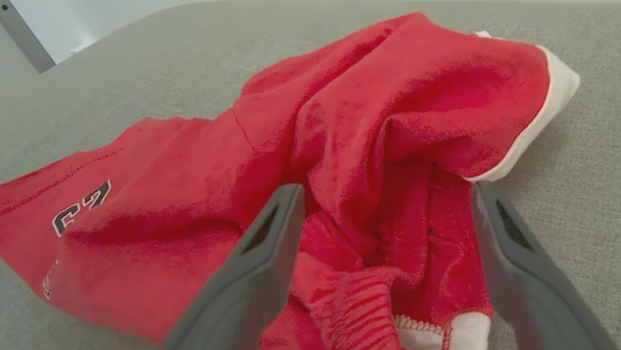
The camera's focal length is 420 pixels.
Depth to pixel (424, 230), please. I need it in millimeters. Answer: roughly 176 mm
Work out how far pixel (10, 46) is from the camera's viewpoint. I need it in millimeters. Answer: roughly 1124 mm
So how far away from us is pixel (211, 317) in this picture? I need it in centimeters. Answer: roughly 7.5 cm
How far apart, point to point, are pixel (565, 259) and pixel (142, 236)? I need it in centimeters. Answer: roughly 18.8 cm
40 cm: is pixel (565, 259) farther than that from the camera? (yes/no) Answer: no
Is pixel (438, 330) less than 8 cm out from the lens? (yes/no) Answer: no
